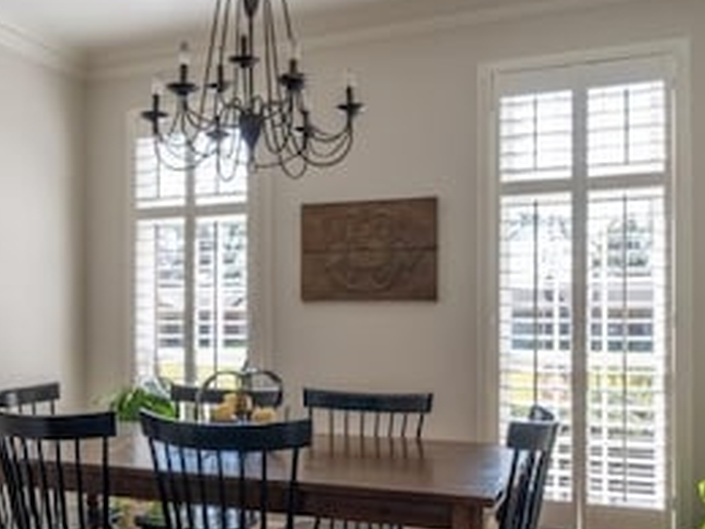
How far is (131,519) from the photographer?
387 cm

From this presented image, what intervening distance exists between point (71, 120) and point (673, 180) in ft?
10.8

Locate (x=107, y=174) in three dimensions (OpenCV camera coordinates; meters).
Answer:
(-1.51, -0.54, 4.87)

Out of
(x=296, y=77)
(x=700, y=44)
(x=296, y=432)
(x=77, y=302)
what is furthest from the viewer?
(x=77, y=302)

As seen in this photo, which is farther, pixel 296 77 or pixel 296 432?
pixel 296 77

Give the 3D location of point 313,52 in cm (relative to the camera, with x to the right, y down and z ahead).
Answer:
(-23, -113, 447)

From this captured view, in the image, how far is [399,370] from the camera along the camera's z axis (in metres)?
4.19

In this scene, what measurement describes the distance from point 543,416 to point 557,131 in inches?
73.7

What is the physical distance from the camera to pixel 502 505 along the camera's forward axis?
2.38 meters

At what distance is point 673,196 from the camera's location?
3877mm

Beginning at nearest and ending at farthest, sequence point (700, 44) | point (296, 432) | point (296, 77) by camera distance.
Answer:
point (296, 432)
point (296, 77)
point (700, 44)

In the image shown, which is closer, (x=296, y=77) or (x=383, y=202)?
(x=296, y=77)

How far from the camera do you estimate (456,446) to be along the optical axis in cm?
297

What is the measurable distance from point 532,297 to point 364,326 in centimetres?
85

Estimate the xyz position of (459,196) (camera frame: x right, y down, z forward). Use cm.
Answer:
(51, -33, 416)

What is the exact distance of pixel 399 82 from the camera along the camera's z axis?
14.1 feet

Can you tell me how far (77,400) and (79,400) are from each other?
0.06 ft

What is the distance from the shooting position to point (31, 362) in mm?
4342

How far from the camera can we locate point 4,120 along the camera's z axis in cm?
425

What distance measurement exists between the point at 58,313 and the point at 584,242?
2.90m

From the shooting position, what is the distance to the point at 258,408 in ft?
10.2

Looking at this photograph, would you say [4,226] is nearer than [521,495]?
No

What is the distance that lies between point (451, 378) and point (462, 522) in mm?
2000
